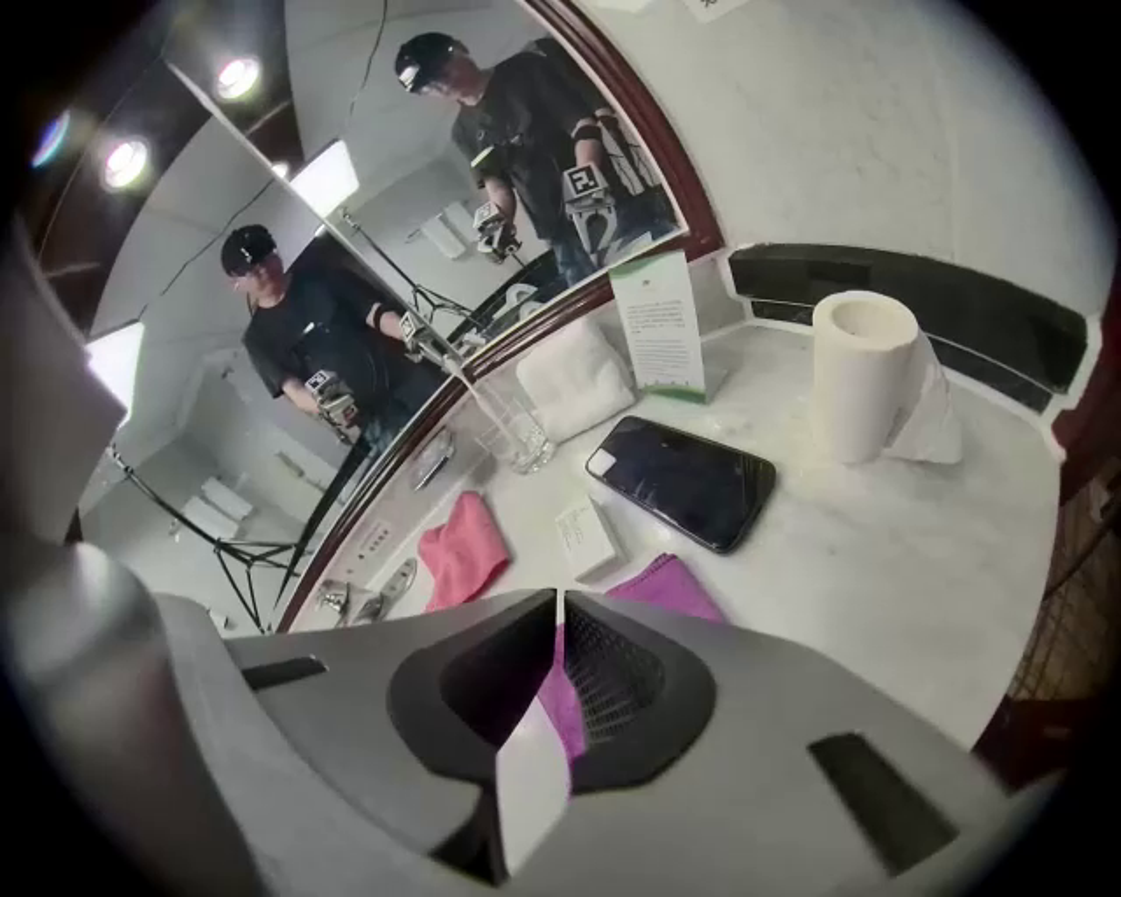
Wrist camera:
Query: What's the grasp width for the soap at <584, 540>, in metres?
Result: 0.045
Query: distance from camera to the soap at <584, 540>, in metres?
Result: 0.215
